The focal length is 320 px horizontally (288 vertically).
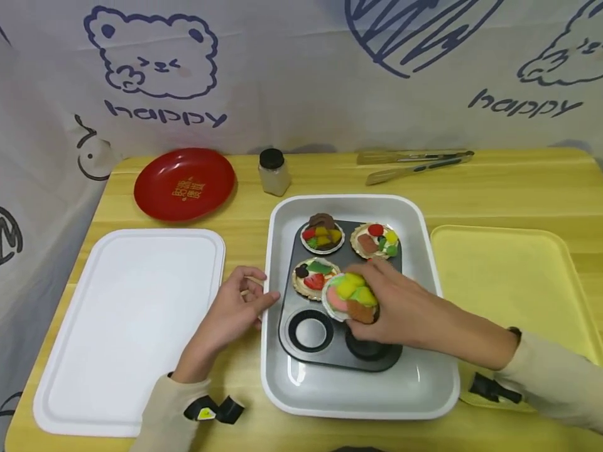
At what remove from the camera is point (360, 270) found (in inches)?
14.92

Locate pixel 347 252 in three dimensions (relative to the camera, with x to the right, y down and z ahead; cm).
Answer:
(7.6, 4.8, 52.5)

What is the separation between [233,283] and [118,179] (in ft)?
1.42

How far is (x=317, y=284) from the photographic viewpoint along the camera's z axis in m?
0.47

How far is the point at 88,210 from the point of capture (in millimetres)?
633

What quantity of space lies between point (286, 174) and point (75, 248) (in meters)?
0.45

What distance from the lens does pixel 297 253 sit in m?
0.54

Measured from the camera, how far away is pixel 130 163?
2.253 feet

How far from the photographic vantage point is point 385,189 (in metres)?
0.62

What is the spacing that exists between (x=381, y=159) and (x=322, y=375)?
44.7 centimetres

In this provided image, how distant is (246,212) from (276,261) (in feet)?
0.49

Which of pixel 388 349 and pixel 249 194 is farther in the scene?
pixel 249 194

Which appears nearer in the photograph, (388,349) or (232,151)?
(388,349)

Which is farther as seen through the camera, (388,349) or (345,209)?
(345,209)

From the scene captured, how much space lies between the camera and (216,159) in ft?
2.11

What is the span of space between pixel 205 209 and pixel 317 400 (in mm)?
419

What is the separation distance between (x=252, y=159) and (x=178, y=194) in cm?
17.7

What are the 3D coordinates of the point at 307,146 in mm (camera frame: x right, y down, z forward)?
(13, -193, 696)

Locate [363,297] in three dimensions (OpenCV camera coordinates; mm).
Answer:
(75, 97, 391)

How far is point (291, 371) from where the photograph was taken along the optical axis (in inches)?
17.82

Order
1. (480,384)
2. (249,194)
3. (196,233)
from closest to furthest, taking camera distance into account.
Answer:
(480,384), (196,233), (249,194)

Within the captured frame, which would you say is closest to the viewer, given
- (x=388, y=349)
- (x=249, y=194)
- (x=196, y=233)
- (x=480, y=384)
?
(x=480, y=384)

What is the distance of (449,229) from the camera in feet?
1.89
